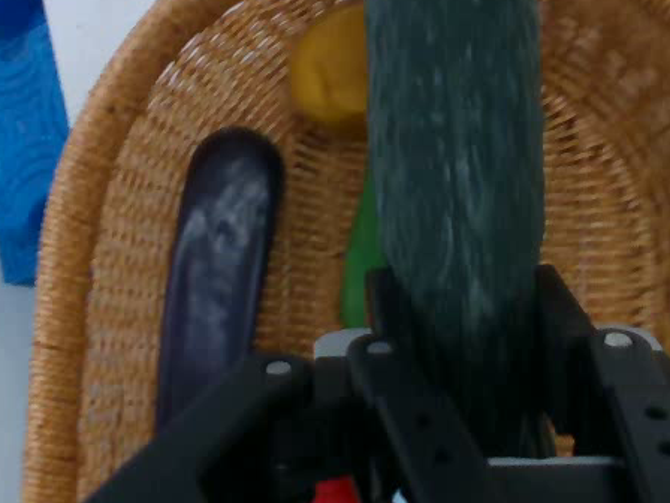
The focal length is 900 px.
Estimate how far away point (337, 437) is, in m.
0.147
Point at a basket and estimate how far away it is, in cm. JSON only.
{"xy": [121, 306], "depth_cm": 35.1}
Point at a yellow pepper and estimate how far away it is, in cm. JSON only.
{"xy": [326, 66], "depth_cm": 30.8}
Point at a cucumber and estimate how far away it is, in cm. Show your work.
Pixel: (456, 127)
Endpoints: (370, 156), (542, 147)
Span in the image = √((542 - 370)² + (156 - 147)²) = 172 px
True span ≈ 3.3 cm
Depth = focal length · true span / span in the image = 900 · 3.3 / 172 = 17.3 cm
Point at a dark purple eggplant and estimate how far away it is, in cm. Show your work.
Pixel: (217, 271)
Endpoints: (169, 273), (262, 290)
Span in the image = √((262 - 169)² + (290 - 273)²) = 95 px
True span ≈ 3.5 cm
Depth = focal length · true span / span in the image = 900 · 3.5 / 95 = 33.2 cm
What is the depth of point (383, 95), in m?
0.177
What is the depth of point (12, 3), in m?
0.543
